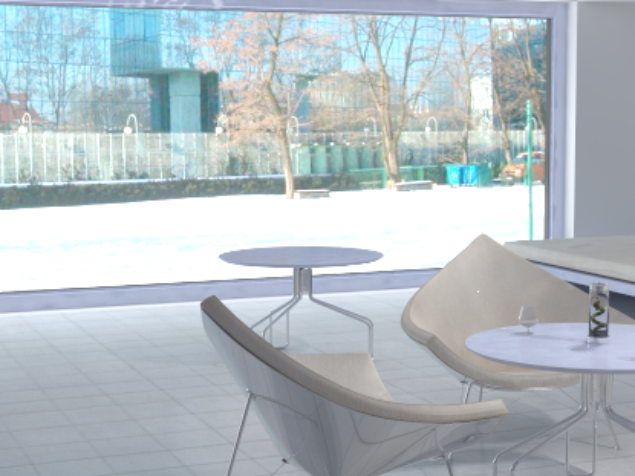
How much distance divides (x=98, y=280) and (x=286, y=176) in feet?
5.55

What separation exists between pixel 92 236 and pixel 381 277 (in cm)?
234

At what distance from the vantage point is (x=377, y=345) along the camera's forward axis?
724 centimetres

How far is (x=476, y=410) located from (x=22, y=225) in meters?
6.95

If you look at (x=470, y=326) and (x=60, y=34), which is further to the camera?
(x=60, y=34)

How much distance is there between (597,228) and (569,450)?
5.00m

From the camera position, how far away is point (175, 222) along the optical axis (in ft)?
34.5

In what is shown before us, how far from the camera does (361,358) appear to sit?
4.46 meters

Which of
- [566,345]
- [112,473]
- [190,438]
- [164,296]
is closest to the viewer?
[566,345]

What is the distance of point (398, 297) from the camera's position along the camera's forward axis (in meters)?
8.99

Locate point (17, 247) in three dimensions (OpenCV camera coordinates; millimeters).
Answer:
(-2206, 69, 10106)

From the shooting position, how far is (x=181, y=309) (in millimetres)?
8532

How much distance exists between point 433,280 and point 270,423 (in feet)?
5.36

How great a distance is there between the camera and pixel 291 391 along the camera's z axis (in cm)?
366

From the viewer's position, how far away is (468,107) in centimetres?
1133

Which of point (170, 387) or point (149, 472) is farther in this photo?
point (170, 387)

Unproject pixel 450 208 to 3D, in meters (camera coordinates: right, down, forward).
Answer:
(1.12, -0.24, 11.36)

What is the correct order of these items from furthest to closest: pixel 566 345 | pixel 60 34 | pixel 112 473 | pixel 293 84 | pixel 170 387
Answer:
1. pixel 293 84
2. pixel 60 34
3. pixel 170 387
4. pixel 112 473
5. pixel 566 345

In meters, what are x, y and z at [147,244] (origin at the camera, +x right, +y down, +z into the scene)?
(-1.30, 0.05, 10.45)

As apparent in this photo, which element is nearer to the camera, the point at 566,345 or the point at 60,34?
the point at 566,345

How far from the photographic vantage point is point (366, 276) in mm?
9342

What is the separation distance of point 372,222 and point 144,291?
2.83 meters

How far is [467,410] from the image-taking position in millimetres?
3676
